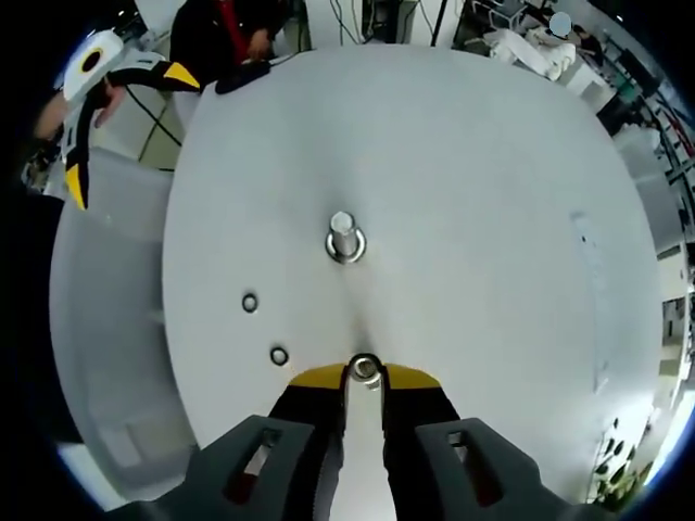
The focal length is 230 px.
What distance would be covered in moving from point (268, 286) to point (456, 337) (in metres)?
0.184

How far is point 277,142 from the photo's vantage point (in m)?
0.244

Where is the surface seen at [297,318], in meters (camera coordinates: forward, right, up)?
(0.201, -0.053, -0.048)

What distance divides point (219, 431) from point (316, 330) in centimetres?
17.4

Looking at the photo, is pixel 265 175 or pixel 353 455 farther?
pixel 265 175

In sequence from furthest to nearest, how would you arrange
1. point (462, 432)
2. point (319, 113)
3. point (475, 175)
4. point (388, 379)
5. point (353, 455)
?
point (319, 113)
point (475, 175)
point (353, 455)
point (388, 379)
point (462, 432)

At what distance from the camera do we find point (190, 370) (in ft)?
0.620

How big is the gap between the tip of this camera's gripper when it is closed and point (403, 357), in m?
0.080

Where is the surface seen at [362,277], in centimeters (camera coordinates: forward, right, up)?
(20.8, 0.6, -1.0)

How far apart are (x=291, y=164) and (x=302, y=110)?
9.9 centimetres

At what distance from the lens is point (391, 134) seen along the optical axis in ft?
0.799

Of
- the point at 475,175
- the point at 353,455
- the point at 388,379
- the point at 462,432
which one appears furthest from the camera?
the point at 475,175

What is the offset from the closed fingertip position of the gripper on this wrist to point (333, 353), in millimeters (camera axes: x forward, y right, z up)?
(69, -23, -16)

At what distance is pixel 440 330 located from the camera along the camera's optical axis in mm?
197

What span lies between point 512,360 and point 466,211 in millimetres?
169

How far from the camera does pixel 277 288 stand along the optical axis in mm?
207

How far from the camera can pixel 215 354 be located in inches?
7.62

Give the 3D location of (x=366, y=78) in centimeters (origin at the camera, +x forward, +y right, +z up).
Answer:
(27.1, 1.7, 29.0)

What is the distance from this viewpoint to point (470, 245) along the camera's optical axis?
214mm

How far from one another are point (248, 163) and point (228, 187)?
0.123 feet

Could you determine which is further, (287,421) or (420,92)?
(420,92)

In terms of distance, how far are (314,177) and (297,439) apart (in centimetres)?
23.2

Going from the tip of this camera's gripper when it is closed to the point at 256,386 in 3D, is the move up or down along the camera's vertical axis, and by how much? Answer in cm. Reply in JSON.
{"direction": "down", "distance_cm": 5.6}

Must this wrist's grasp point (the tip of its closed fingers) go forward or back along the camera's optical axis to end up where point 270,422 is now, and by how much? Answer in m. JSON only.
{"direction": "back", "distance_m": 0.069}

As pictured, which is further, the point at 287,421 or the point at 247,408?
the point at 247,408

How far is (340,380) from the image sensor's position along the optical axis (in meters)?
0.086

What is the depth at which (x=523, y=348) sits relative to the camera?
190 mm
